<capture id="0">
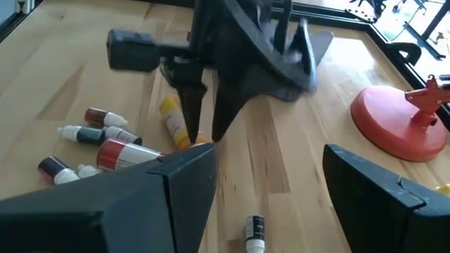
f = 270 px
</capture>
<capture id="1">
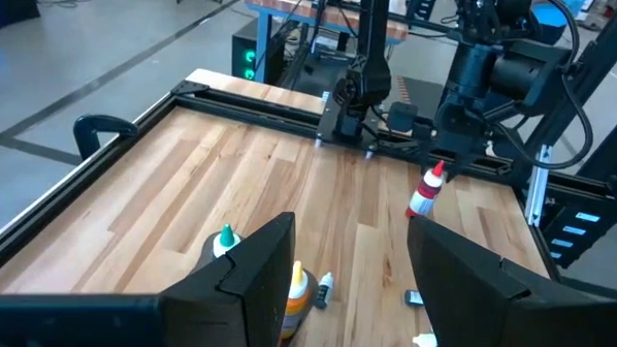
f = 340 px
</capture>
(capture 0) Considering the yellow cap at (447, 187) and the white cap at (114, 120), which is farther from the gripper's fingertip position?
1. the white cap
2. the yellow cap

1

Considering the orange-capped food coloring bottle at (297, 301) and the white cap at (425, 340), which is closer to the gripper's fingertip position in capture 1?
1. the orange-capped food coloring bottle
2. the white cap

1

